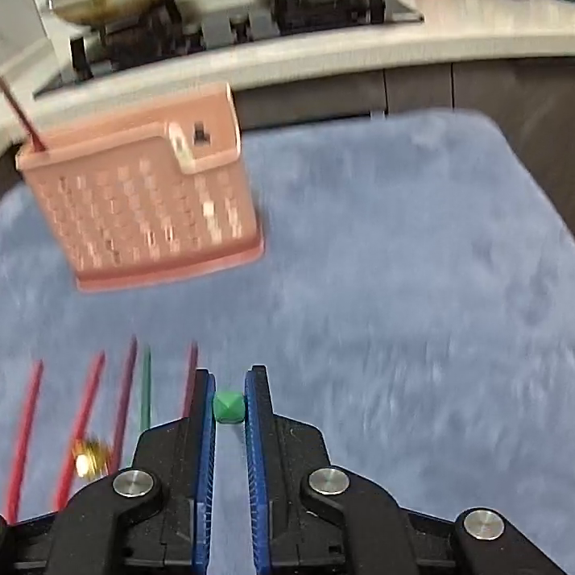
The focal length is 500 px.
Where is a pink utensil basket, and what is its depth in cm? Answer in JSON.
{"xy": [141, 192], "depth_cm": 40.1}
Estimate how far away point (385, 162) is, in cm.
52.6
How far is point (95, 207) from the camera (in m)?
0.411
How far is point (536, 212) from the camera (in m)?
0.409
